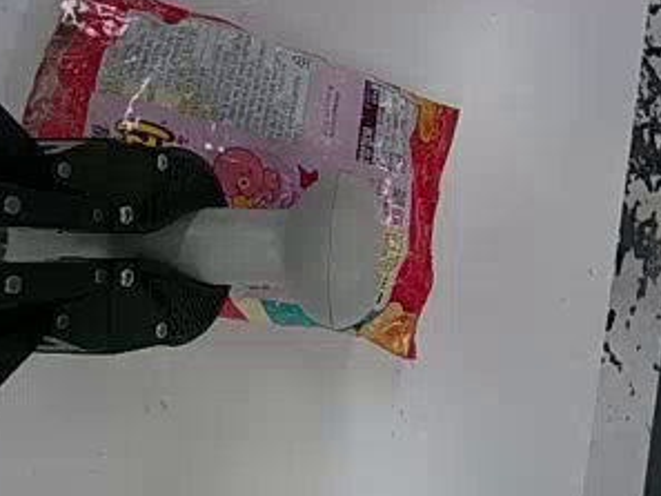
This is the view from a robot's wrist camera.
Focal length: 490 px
[request] Seen from the camera, which is farther off, point (x=488, y=274) or the bag at (x=205, y=90)? Answer in JSON.
[reply] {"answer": "point (x=488, y=274)"}
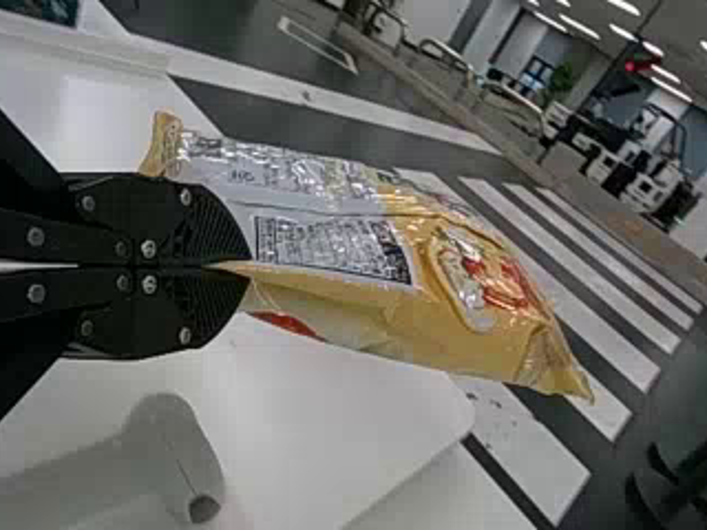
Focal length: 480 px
[request] Seen from the camera, which is farther off, point (x=531, y=186) or point (x=703, y=367)? Answer in JSON.
[reply] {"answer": "point (x=531, y=186)"}
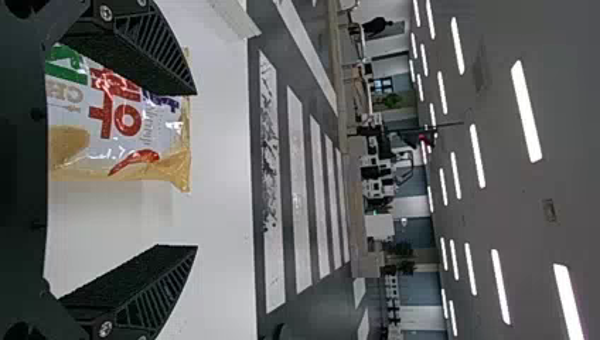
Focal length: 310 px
[request] Seen from the camera, which is farther off, point (x=299, y=112) or point (x=261, y=159)? Answer in JSON.
[reply] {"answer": "point (x=299, y=112)"}
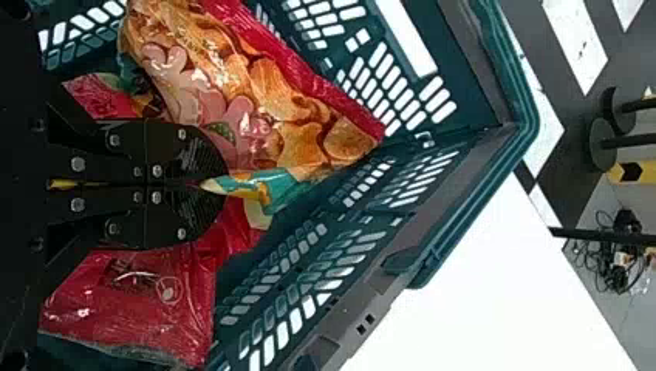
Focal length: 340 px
[request] Seen from the camera, which is farther off, the picture-printed bag at (x=271, y=108) or point (x=604, y=266)? Answer in JSON.
[reply] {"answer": "point (x=604, y=266)"}
